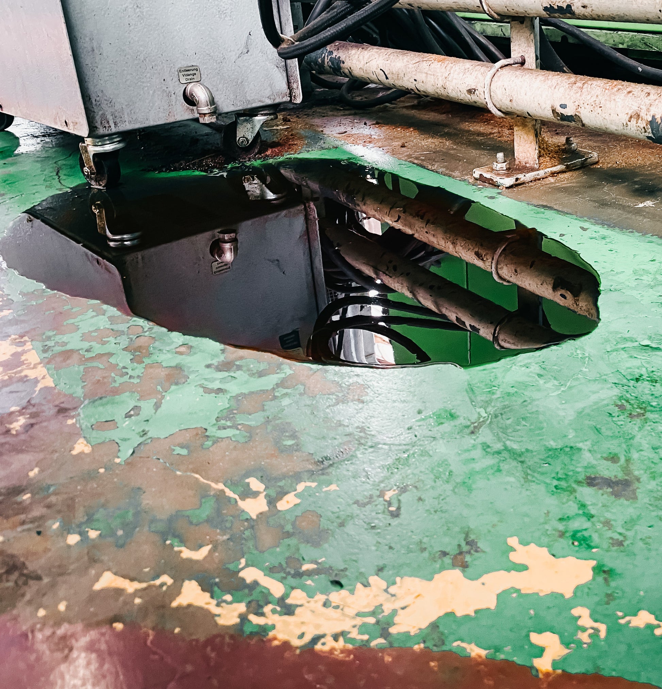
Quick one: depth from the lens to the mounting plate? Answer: Maybe 5.9 ft.
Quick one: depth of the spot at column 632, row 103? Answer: Maybe 5.1 ft.
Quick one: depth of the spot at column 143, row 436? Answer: Maybe 4.0 ft.
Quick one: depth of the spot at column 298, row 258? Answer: Maybe 5.3 ft.
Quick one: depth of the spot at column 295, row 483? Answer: Maybe 3.8 ft.
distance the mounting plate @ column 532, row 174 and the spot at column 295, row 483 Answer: Estimated: 2.8 ft.
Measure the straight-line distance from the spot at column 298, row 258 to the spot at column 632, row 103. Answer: My estimate is 1.7 ft.
